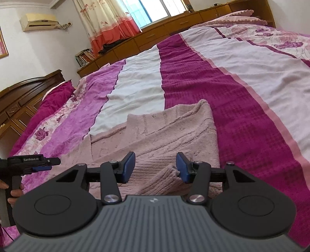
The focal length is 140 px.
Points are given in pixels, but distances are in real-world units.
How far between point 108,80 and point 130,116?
64.6cm

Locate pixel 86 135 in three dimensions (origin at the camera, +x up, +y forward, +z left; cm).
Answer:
(-4.8, 45.6, 23.3)

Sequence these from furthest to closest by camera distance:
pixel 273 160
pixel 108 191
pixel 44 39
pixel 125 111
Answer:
pixel 44 39, pixel 125 111, pixel 273 160, pixel 108 191

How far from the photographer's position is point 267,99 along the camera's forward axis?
0.636ft

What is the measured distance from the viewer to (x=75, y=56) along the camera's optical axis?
2351 mm

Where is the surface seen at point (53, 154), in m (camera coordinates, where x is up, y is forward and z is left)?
(-0.129, 0.442, 0.386)

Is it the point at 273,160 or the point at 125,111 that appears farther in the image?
the point at 125,111

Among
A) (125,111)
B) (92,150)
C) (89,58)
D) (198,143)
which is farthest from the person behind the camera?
(89,58)

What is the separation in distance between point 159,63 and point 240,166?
2.213 feet

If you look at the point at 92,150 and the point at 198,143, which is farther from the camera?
the point at 92,150

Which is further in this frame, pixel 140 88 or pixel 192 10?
pixel 192 10

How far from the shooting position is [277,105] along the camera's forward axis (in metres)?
0.17

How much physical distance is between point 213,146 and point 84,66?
8.996 ft

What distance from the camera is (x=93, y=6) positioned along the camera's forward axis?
1.85 meters

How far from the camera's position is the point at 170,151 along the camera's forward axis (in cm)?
21.4

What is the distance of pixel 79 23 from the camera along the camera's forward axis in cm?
213.0

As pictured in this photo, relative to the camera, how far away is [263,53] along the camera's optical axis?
0.30m

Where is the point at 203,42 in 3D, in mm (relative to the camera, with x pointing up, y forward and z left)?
(430, 684, -269)

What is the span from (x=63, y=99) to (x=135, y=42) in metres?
1.51

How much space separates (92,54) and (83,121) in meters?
2.31

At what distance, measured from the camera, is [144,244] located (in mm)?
33

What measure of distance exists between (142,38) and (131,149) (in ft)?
7.42

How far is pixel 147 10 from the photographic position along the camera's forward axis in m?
2.21
